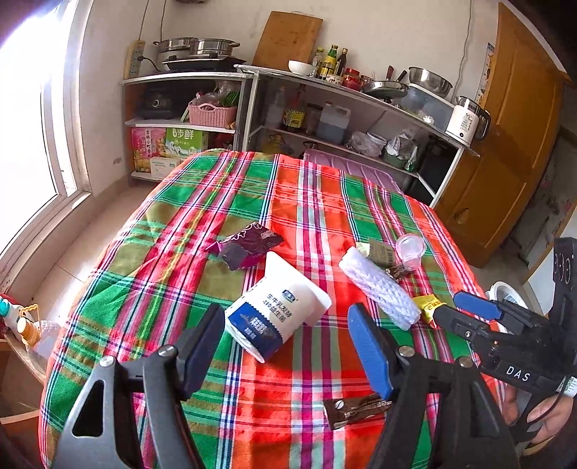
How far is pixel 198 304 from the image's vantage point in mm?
182

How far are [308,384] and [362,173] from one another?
3.573 ft

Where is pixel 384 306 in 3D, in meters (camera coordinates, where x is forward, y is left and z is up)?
(0.211, -0.104, -0.061)

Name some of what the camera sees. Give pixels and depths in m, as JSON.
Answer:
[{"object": "plaid tablecloth", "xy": [324, 202], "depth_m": 0.354}]

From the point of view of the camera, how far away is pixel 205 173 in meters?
0.35

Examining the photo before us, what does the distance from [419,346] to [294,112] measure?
1.17m

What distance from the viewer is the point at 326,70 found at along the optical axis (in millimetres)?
906

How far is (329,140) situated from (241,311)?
46.53 inches

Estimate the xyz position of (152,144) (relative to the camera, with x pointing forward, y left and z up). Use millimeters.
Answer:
(960, 729, 565)

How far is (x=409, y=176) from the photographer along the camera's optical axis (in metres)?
1.23

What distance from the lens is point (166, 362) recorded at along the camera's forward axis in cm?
6.4

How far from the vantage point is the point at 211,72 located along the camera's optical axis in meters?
0.66

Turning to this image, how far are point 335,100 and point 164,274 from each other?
1.26 meters

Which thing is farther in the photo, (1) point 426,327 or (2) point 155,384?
(1) point 426,327

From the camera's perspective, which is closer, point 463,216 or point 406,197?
point 406,197

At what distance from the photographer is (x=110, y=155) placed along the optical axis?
835 millimetres

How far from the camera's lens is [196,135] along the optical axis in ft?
3.01

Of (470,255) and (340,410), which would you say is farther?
(470,255)
